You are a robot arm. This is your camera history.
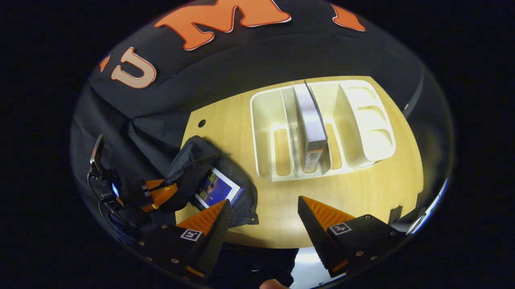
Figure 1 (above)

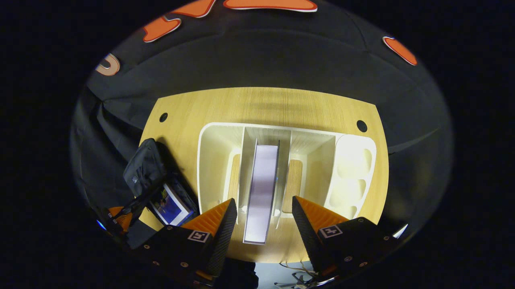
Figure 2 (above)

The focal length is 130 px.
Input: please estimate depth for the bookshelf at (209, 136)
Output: 0.232m
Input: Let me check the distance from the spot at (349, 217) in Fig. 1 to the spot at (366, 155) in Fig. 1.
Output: 0.188m
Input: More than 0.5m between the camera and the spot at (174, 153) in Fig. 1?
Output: yep
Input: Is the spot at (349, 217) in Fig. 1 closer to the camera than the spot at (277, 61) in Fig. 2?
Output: yep
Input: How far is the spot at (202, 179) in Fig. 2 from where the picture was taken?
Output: 0.236m
